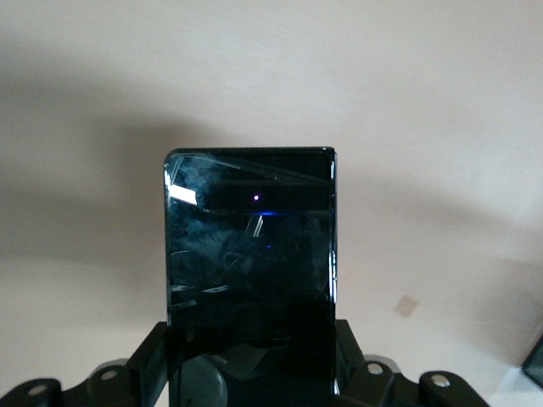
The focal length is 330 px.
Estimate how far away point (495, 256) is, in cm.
38.8
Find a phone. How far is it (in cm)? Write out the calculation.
Pixel: (251, 236)
Opposite edges: (167, 278), (336, 276)
Size in pixels = sqrt((336 - 167)^2 + (278 - 276)^2) = 169 px
Physical size: about 7.0 cm
Depth = focal length * physical size / size in pixels = 330 * 7.0 / 169 = 13.7 cm
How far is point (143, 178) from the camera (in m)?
0.23
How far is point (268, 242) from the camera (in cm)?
13.4
